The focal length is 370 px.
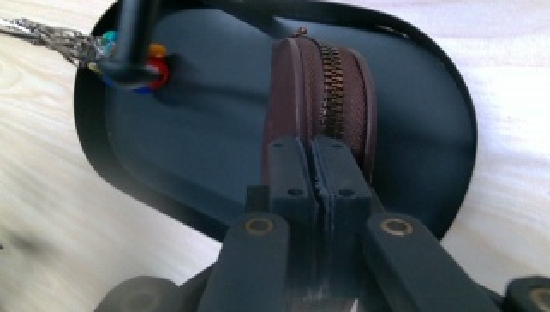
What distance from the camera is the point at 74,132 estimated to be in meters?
0.346

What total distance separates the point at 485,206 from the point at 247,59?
0.556ft

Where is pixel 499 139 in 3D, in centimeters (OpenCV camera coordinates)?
(11.4, -0.8, 18.8)

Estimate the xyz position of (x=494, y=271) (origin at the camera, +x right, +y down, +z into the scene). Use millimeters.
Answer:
(110, 58, 189)

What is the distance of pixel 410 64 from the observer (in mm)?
205

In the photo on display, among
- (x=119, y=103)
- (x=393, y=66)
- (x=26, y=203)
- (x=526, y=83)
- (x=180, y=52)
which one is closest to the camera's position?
(x=526, y=83)

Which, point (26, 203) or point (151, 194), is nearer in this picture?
point (151, 194)

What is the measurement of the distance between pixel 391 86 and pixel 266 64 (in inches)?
3.32

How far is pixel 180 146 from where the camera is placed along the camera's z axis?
0.929ft

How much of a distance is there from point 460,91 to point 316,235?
0.489 feet

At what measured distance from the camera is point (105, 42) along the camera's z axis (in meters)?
0.245

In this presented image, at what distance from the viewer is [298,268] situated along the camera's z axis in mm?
84

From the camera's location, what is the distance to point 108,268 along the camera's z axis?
319 millimetres

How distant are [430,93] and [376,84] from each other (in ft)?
0.099

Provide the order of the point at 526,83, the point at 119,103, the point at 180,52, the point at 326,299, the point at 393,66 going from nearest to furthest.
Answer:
the point at 326,299 → the point at 526,83 → the point at 393,66 → the point at 180,52 → the point at 119,103

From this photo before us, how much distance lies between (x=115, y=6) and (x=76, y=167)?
0.507ft

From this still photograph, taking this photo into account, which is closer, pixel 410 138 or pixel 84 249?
pixel 410 138

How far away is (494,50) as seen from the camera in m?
0.190

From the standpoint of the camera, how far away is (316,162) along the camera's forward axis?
100 mm

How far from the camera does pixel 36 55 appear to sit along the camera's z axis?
37.9 centimetres

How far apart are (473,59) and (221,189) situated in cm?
17.5

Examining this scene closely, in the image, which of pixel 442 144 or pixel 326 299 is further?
pixel 442 144

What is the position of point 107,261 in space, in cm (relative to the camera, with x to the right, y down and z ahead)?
(-14.5, 9.1, 32.0)
